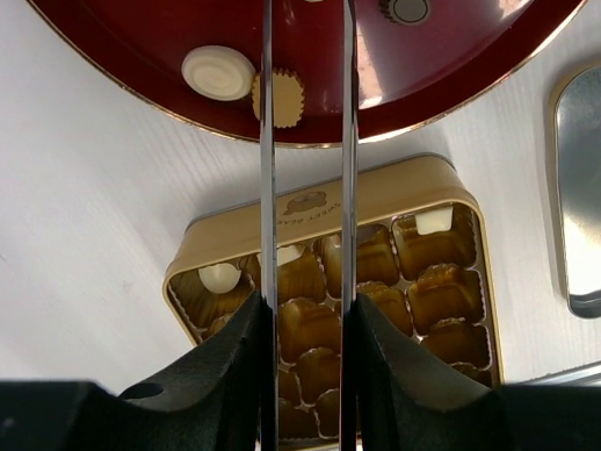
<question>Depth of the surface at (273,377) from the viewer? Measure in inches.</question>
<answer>5.0 in</answer>
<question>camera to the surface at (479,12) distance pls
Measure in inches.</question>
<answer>9.0 in</answer>
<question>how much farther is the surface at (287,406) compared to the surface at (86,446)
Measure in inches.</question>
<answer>11.7 in</answer>
